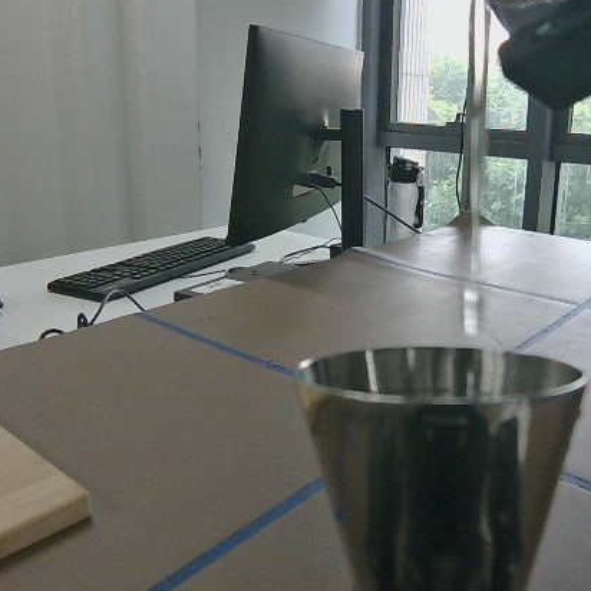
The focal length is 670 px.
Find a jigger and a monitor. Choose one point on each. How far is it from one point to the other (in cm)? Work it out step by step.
Jigger: at (441, 441), depth ≈ 22.5 cm
Monitor: at (300, 82), depth ≈ 107.3 cm
Offset across the image ≈ 36.4 cm
Depth offset = 107.3 - 22.5 = 84.8 cm
Straight-line distance = √(offset across the image² + depth offset²) = √(36.4² + 84.8²) = 92.3 cm
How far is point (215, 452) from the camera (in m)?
0.502
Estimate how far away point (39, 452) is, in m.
0.492
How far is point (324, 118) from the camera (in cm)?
120.6
